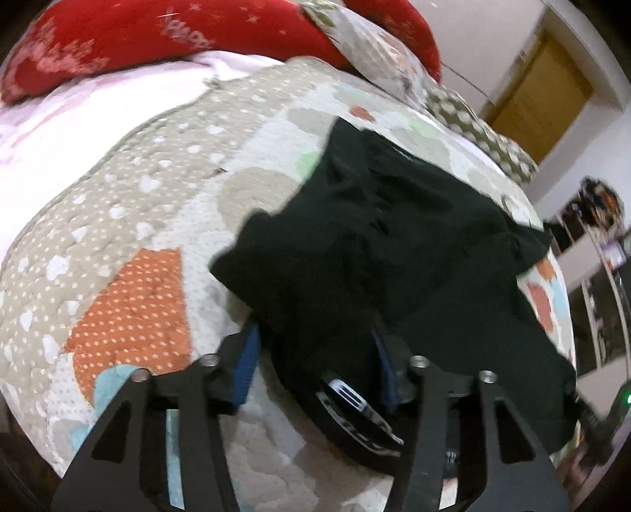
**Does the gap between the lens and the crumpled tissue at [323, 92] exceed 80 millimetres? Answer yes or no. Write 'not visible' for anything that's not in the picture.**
not visible

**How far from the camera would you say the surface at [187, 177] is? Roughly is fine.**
Its depth is about 166 millimetres.

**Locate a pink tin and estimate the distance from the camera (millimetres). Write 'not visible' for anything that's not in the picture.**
not visible

